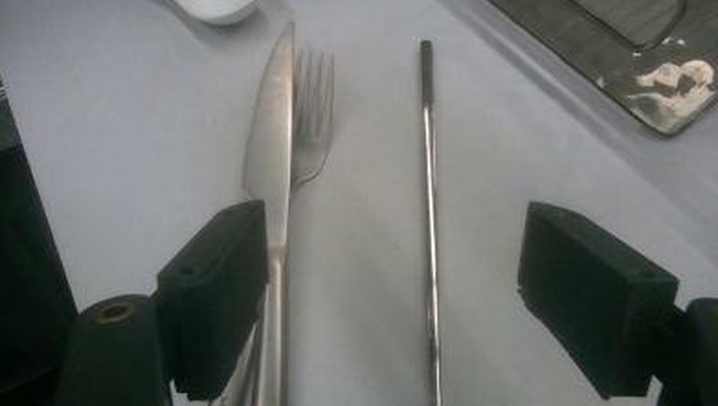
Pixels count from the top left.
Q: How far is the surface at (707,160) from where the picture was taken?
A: about 19.2cm
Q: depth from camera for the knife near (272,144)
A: about 17.9cm
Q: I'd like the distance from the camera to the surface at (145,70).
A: about 22.4cm
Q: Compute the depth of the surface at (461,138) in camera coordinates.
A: about 20.0cm
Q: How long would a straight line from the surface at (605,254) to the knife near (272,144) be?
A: about 14.0cm
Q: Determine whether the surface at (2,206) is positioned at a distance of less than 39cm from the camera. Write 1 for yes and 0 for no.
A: 1
